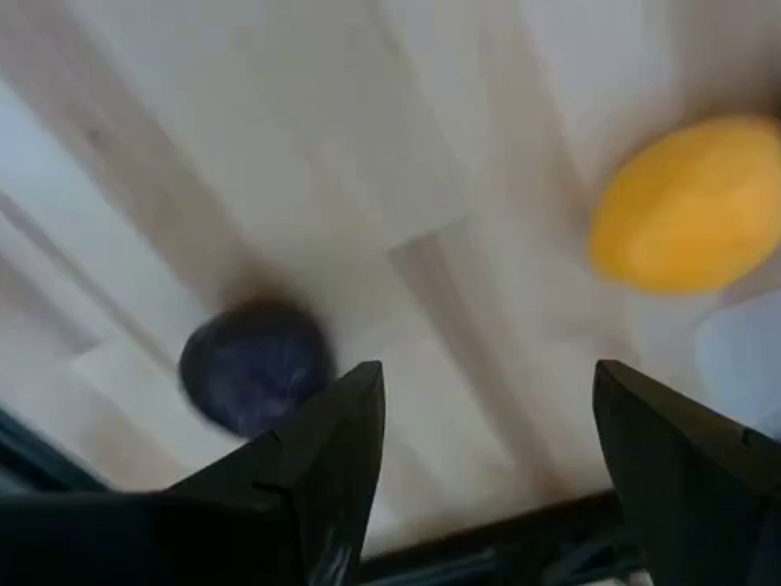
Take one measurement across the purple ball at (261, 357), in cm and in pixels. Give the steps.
Physical span ≈ 6.0 cm
Edges: (196, 407), (314, 318)
Span in the image = √((314 - 196)² + (407 - 318)²) = 148 px
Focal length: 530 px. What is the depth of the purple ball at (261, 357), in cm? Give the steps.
Depth = focal length · physical span / span in the image = 530 · 6.0 / 148 = 21.5 cm
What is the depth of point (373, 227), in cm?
22.3
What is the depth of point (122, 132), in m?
0.20
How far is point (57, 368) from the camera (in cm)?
26.5
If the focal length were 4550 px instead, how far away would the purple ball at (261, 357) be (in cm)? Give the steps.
Depth = focal length · physical span / span in the image = 4550 · 6.0 / 148 = 184.5 cm
